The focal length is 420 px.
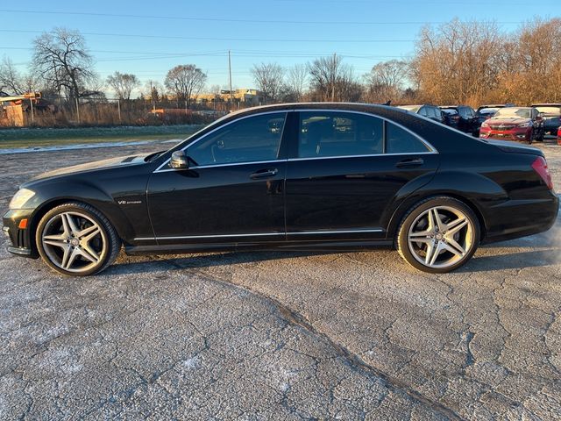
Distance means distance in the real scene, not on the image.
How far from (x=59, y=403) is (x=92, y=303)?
1.24 m

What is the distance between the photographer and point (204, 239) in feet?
12.9

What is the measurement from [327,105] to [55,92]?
56273 millimetres

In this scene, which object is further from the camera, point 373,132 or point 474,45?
point 474,45

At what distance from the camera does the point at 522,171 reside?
157 inches

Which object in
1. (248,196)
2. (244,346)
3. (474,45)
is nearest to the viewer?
(244,346)

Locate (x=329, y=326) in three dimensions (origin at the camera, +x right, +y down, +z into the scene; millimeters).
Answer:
(360, 859, 3076)

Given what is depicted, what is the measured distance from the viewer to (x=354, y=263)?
434 cm

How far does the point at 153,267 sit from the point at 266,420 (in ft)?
8.19

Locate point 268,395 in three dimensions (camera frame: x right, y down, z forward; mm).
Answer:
(-67, 1048, 2363)

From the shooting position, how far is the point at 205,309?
132 inches

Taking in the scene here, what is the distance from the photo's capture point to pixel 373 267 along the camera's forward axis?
13.9 ft

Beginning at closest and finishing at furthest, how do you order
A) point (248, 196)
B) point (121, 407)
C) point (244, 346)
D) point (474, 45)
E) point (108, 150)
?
point (121, 407) → point (244, 346) → point (248, 196) → point (108, 150) → point (474, 45)

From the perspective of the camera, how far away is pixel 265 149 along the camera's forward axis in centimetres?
396

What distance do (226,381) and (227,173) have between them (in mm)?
1935

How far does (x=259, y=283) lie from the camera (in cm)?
382

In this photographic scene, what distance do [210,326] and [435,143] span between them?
262cm

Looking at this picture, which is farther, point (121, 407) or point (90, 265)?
point (90, 265)

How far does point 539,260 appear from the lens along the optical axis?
14.3 ft

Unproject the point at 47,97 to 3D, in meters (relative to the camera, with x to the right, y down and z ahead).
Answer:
(-18.47, -8.94, 33.03)

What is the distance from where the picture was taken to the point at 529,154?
4.05 meters

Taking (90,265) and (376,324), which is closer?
(376,324)

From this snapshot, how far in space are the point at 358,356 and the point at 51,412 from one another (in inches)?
71.5
